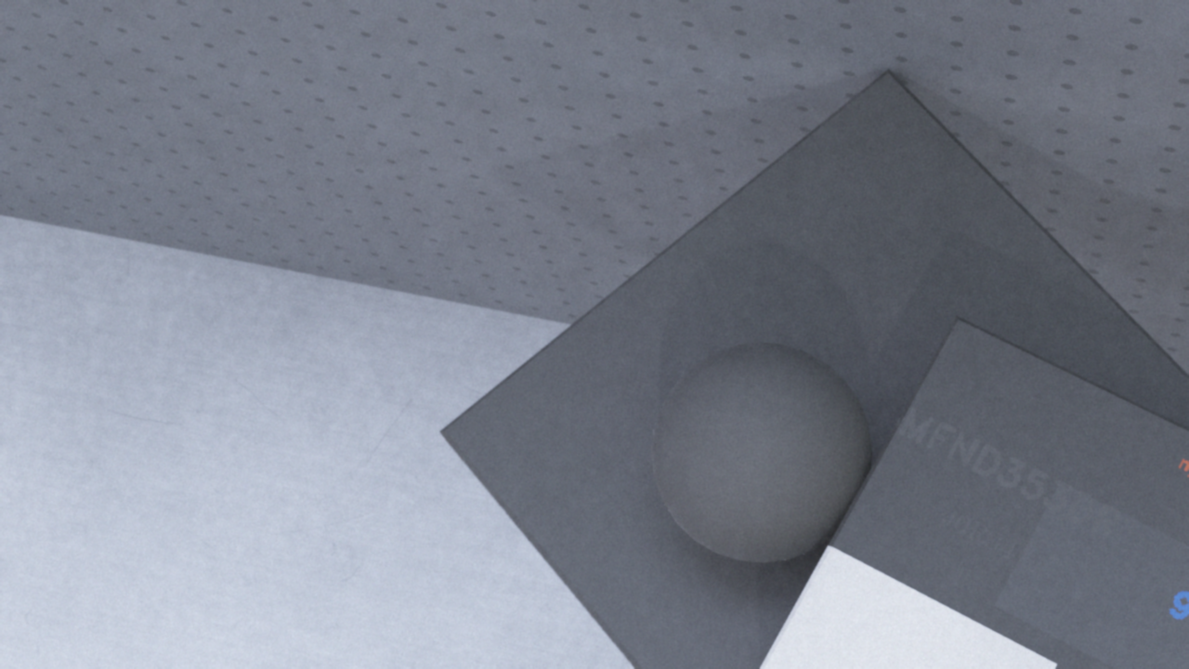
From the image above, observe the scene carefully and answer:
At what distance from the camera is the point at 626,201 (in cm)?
59.9

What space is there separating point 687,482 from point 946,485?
1.78 inches

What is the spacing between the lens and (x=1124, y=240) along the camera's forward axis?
21.49 inches

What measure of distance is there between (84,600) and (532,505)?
10.59 inches

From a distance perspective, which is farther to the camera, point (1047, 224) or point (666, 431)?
point (1047, 224)

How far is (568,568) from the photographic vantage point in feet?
1.522

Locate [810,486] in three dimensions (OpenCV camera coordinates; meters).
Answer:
(0.038, 0.026, 0.428)

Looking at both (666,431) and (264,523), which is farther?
(264,523)

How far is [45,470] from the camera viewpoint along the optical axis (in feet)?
2.341

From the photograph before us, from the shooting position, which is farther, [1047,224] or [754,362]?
[1047,224]

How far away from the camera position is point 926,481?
43.2 cm

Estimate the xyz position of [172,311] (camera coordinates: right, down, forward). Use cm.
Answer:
(-12.4, -0.7, 72.5)

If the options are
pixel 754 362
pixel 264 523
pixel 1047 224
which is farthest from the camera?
pixel 264 523

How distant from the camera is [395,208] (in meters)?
0.647

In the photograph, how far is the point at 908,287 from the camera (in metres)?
0.473

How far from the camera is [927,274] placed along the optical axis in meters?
0.474

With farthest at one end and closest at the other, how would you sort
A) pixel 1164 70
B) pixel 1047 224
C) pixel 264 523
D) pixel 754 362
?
pixel 264 523 → pixel 1047 224 → pixel 1164 70 → pixel 754 362

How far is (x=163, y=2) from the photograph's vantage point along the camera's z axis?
0.551 m

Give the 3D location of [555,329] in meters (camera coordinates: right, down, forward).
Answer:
(-0.011, -0.001, 0.707)

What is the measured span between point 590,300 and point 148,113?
0.134 metres

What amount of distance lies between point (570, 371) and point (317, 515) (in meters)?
0.237

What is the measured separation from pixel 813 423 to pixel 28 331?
36.5cm

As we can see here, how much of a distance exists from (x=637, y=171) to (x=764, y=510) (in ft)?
0.547
